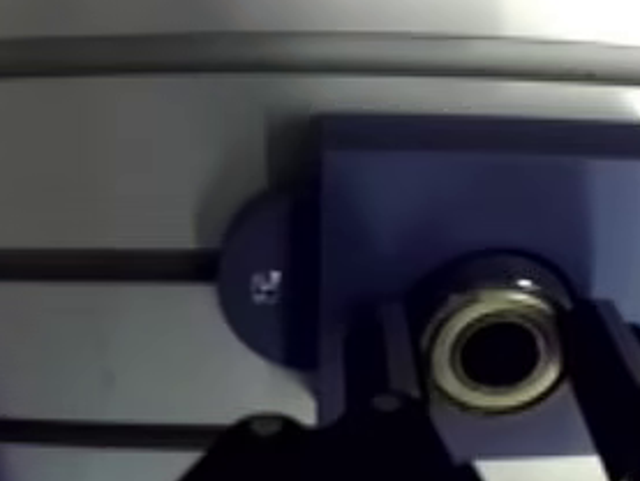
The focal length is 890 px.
- measured depth of the spot at pixel (17,15): 18cm
- the dark blue-grey housing at pixel (523,200) depth (from camera): 17cm
- the spot at pixel (19,375) / the dark blue-grey housing at pixel (523,200) distance: 13cm
- camera-to-spot at pixel (569,438) distance: 20cm
- the spot at pixel (511,292) distance to camera: 17cm
- the spot at pixel (368,52) camera range: 19cm
- the spot at pixel (19,375) distance from viewpoint: 22cm
